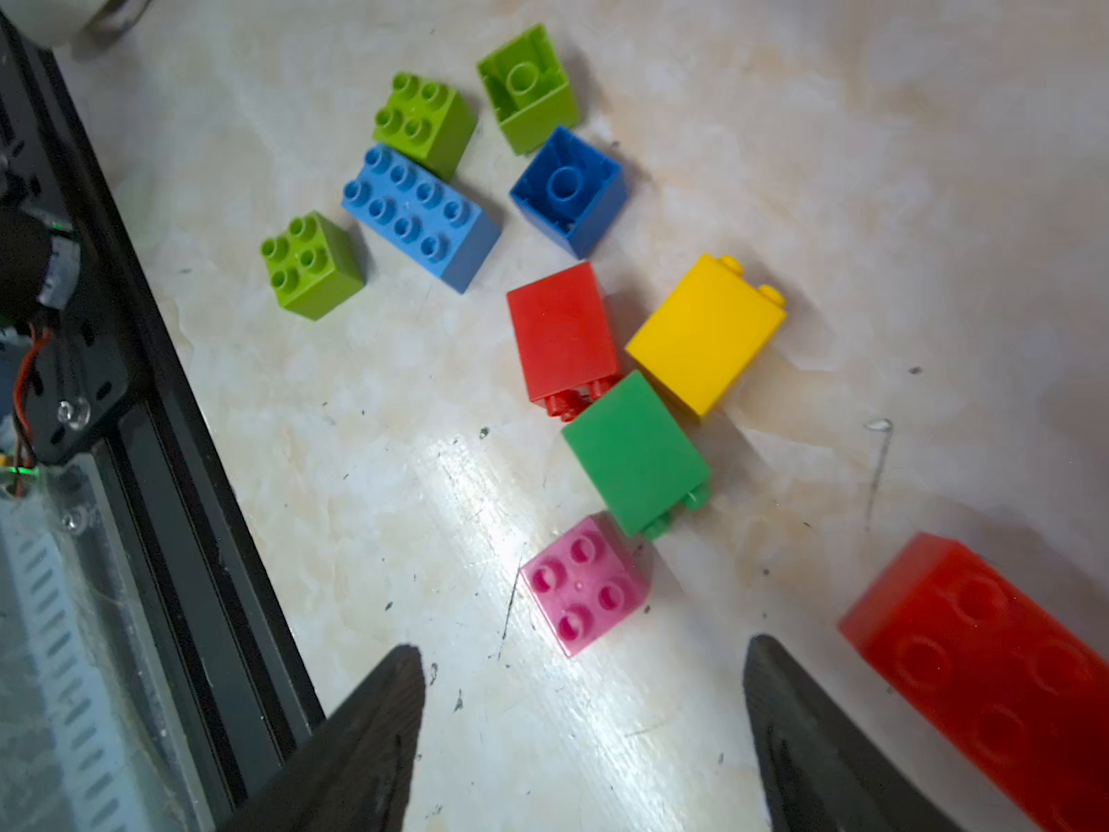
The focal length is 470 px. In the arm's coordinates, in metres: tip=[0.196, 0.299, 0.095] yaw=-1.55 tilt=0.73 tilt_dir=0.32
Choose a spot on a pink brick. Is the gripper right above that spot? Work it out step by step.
Pink brick: pixel (584, 579)
Where the gripper would land: (633, 615)
Error right in the picture ~ -0.016 m
Error up in the picture ~ 0.009 m
Picture right, in the arm's axes = (cos(yaw), sin(yaw)) = (cos(-1.55), sin(-1.55)) = (0.021, -1.000)
Picture up, in the arm's axes = (-sin(yaw), cos(yaw)) = (1.000, 0.021)
Move = error right * picture right + error up * picture up = -0.016 * (0.021, -1.000) + 0.009 * (1.000, 0.021) = (0.009, 0.016) m
Goal = tip + move = (0.196, 0.299) + (0.009, 0.016) = (0.205, 0.315) m
Length of the move = sqrt(0.009**2 + 0.016**2) = 0.018 m
Lined up (within 0.02 m)? 0.018 < 0.02, so yes
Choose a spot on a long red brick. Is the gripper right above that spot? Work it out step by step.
Long red brick: pixel (1018, 667)
Where the gripper would land: (633, 615)
Error right in the picture ~ 0.082 m
Error up in the picture ~ 0.002 m
Picture right, in the arm's axes = (cos(yaw), sin(yaw)) = (cos(-1.55), sin(-1.55)) = (0.021, -1.000)
Picture up, in the arm's axes = (-sin(yaw), cos(yaw)) = (1.000, 0.021)
Move = error right * picture right + error up * picture up = 0.082 * (0.021, -1.000) + 0.002 * (1.000, 0.021) = (0.004, -0.082) m
Goal = tip + move = (0.196, 0.299) + (0.004, -0.082) = (0.200, 0.217) m
Length of the move = sqrt(0.004**2 + (-0.082)**2) = 0.082 m
Lined up (within 0.02 m)? 0.082 >= 0.02, so no
